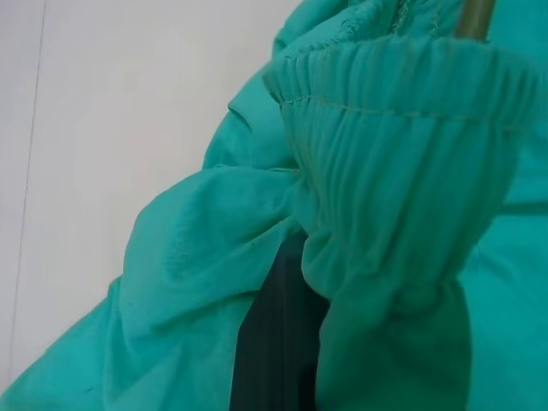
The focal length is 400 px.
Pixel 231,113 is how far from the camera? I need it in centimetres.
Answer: 13.8
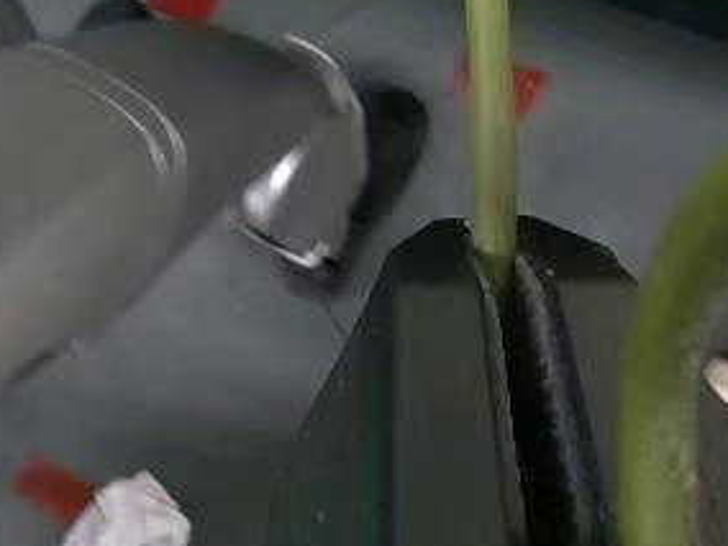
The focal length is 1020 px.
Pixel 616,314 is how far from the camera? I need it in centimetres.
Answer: 7.5
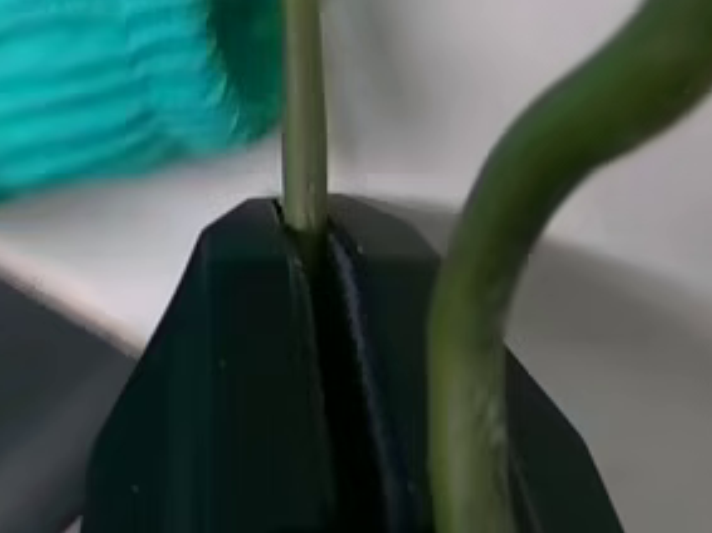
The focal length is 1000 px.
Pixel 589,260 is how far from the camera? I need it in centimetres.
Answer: 10.2
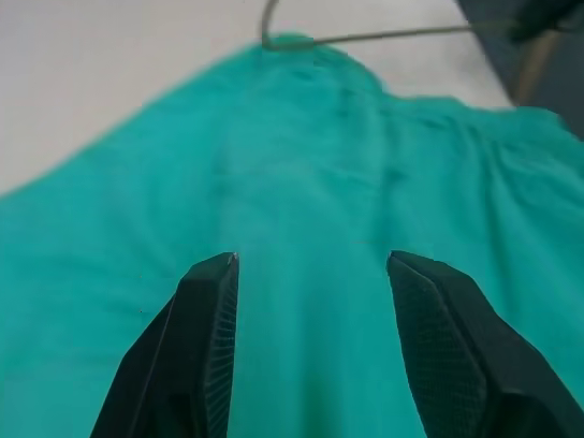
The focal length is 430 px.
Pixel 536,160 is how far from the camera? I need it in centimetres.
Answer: 24.0
